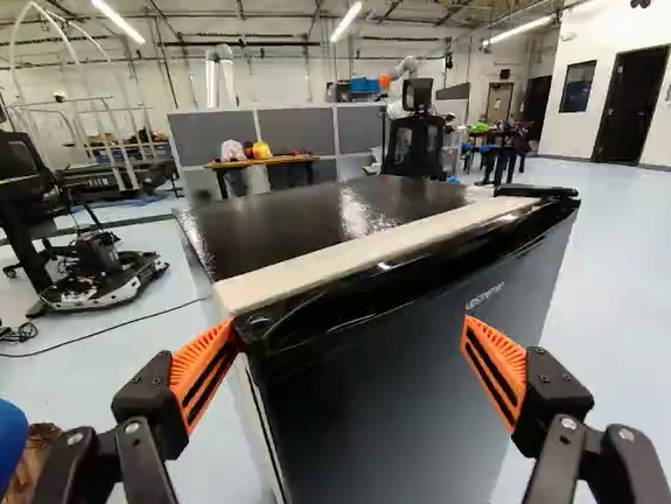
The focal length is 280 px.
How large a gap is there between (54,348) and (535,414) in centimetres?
198.4

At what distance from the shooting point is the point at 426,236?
0.263 meters

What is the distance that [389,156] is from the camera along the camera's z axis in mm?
1910

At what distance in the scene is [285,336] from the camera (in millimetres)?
161

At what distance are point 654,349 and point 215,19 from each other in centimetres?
789.9

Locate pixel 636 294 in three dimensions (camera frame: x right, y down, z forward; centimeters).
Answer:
(162.0, 22.8, 137.4)

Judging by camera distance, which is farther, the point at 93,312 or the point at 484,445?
the point at 93,312

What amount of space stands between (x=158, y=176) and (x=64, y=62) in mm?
2439

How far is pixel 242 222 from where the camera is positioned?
34.7 cm

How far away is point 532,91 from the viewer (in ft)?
21.243

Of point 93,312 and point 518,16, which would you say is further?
point 518,16

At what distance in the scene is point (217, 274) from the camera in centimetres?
22.1

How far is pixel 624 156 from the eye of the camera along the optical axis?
483.9cm

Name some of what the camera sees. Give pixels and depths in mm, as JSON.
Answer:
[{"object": "closed fridge", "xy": [398, 401], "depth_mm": 238}]

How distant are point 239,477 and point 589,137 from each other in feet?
24.979

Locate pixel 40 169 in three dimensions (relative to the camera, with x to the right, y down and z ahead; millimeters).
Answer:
(-1847, -514, 1809)

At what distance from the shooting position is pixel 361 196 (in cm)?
43.9

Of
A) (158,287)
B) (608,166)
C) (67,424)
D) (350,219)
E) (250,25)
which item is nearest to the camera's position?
(350,219)
